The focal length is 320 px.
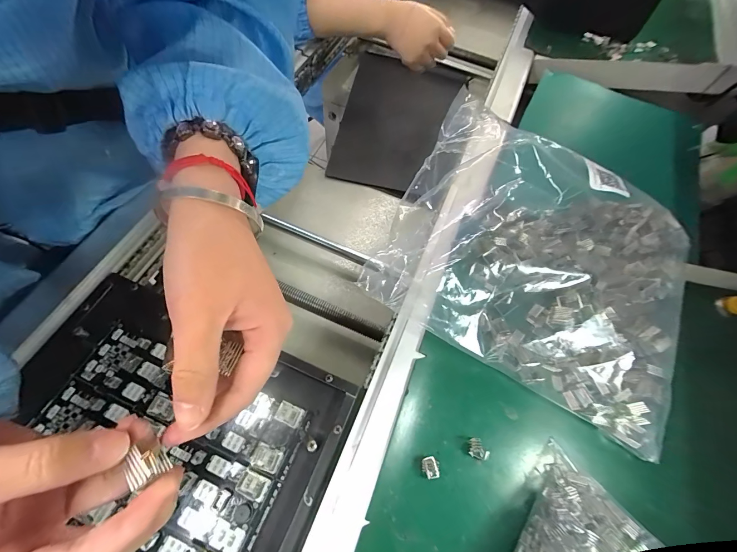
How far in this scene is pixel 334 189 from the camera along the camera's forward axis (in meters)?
0.520

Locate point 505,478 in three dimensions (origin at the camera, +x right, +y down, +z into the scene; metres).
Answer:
(0.112, 0.165, 0.259)

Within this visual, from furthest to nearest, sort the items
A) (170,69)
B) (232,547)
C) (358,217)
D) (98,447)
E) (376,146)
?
(376,146)
(358,217)
(232,547)
(170,69)
(98,447)

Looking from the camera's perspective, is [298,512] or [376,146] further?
[376,146]

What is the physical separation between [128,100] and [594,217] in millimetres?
420

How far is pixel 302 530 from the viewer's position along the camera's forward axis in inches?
9.40

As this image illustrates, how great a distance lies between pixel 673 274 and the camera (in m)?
0.318

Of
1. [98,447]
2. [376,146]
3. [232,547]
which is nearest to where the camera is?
[98,447]

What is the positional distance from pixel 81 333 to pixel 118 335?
0.089 feet

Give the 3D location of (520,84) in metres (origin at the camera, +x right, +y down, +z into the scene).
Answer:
(0.250, -0.316, 0.522)

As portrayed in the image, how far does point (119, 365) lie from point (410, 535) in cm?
28.3

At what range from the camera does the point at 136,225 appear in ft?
1.105

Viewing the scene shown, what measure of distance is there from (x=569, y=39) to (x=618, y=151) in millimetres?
285

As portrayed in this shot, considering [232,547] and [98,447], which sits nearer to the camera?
[98,447]

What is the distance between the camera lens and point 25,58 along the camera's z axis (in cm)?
18.7

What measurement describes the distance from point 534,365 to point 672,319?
0.138 meters

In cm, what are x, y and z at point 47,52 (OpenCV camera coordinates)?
(-19.4, -13.5, 19.1)

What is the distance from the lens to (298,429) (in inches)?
10.80

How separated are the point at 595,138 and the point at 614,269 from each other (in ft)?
1.594

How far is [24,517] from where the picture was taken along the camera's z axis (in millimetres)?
136

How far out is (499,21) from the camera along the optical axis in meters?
0.872

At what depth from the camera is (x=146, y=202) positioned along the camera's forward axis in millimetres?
340

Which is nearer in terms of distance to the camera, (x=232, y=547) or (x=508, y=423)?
(x=232, y=547)
